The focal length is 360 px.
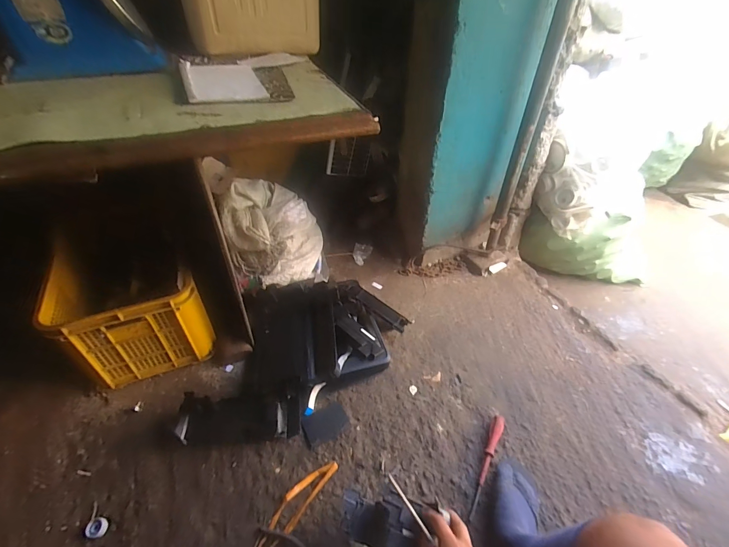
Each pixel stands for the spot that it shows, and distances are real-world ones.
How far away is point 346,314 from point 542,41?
99.9cm

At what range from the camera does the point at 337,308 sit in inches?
46.44

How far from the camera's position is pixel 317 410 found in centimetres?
102.2

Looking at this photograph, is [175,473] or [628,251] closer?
[175,473]

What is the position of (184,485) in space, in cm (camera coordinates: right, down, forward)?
(-44.6, 52.3, 88.7)

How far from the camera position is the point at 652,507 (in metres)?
0.85

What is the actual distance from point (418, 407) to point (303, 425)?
1.080 feet

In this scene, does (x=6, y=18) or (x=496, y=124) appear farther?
(x=496, y=124)

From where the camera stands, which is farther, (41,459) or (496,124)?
(496,124)

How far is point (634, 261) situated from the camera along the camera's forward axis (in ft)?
5.32

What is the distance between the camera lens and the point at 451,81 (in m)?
0.99

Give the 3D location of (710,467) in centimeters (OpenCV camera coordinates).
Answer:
(89.0, 49.8, 92.4)

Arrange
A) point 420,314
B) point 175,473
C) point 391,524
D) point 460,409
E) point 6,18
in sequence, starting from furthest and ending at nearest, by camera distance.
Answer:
point 420,314, point 460,409, point 175,473, point 6,18, point 391,524

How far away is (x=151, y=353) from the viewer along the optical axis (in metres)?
1.03

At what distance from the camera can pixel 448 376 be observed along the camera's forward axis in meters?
1.11

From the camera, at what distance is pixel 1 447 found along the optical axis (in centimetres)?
95.3

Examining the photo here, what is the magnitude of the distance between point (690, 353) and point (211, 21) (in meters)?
1.93

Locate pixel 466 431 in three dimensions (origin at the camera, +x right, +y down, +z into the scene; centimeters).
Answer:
(28.6, 44.0, 100.2)

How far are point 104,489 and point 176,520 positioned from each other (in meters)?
0.21

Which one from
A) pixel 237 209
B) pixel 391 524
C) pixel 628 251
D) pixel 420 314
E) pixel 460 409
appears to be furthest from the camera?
pixel 628 251

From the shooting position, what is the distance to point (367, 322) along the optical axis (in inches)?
47.65

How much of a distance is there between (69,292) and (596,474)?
4.825 feet

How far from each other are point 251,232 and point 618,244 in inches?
59.05
